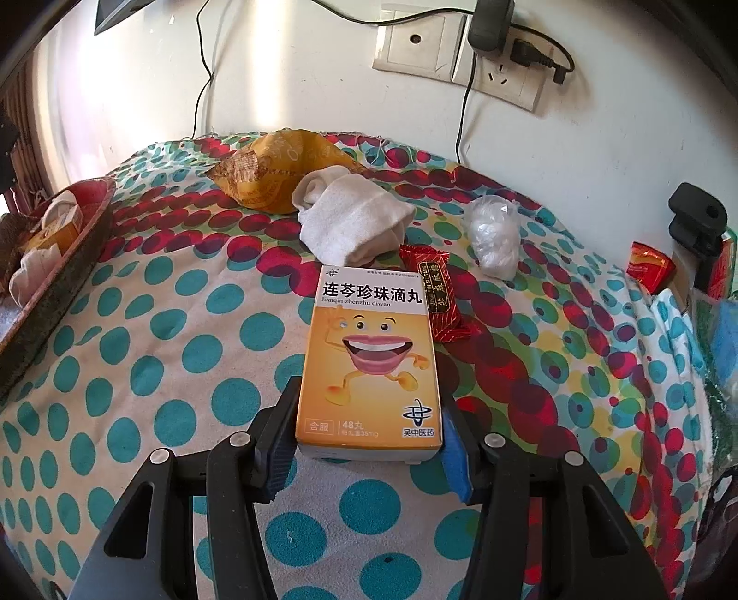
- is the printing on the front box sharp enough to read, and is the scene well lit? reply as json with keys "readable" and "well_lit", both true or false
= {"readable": true, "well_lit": true}
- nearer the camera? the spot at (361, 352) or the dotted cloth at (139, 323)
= spot at (361, 352)
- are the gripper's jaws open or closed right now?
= the jaws are open, with a wide gap between them.
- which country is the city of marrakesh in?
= morocco
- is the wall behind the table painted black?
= no, it's white
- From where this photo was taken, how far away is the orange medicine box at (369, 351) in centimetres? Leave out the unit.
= 11.0
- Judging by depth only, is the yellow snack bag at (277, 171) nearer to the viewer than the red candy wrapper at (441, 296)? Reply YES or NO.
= NO
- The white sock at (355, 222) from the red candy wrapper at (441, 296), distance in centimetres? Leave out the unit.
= 7.3
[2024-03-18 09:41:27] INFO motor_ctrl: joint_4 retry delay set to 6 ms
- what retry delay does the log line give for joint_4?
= the retry delay for joint_4 is 6 ms.
